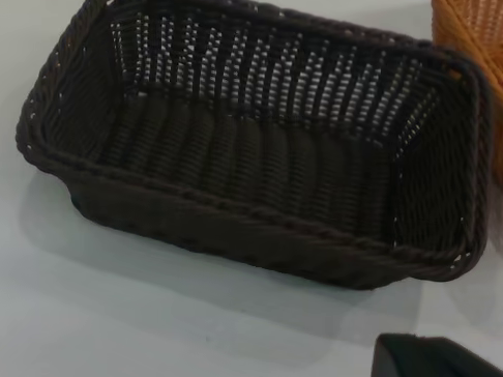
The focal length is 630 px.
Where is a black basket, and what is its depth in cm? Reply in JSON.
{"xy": [255, 158], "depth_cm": 53.4}
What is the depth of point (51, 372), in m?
0.431
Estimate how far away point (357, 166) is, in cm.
53.7
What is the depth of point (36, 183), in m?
0.516
